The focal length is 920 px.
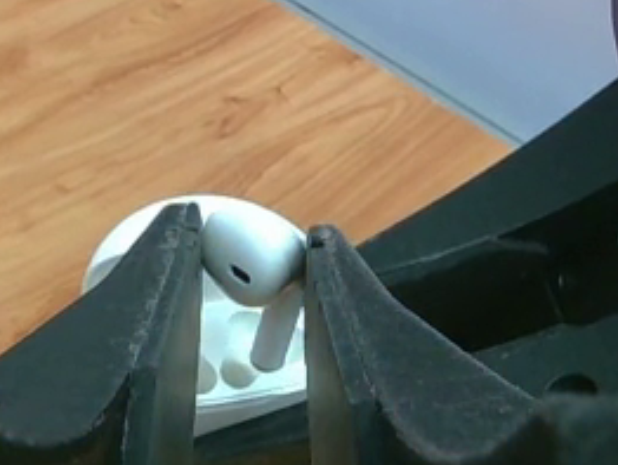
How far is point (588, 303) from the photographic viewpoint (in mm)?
209

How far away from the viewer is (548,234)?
0.203 metres

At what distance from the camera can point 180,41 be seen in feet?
2.266

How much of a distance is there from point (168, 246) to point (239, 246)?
16 mm

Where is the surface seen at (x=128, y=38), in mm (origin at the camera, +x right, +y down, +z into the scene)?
(-135, -145, 674)

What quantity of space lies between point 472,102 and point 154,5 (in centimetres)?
29.6

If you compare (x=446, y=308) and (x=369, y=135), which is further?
(x=369, y=135)

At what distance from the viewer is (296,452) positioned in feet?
0.615

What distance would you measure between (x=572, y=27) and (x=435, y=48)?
0.127 meters

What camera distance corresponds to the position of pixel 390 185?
24.95 inches

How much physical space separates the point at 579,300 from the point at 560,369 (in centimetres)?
3.3

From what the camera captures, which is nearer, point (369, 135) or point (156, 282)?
point (156, 282)

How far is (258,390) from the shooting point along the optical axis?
181mm

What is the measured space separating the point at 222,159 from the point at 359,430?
21.24 inches

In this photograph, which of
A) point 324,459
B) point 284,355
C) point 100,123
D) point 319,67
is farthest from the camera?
point 319,67

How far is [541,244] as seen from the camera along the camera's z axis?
20.7cm

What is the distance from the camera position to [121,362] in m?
0.088

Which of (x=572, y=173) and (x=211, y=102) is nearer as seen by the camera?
(x=572, y=173)

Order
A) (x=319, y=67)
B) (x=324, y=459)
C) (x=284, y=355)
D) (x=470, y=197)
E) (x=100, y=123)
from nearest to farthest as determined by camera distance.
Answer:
1. (x=324, y=459)
2. (x=284, y=355)
3. (x=470, y=197)
4. (x=100, y=123)
5. (x=319, y=67)

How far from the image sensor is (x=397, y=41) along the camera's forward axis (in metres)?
0.838

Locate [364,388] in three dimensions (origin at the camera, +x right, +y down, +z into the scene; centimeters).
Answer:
(0.5, 1.3, 8.3)

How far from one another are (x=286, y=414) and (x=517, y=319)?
0.217 ft

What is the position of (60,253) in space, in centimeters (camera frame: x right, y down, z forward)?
(-13.8, 1.1, 50.7)
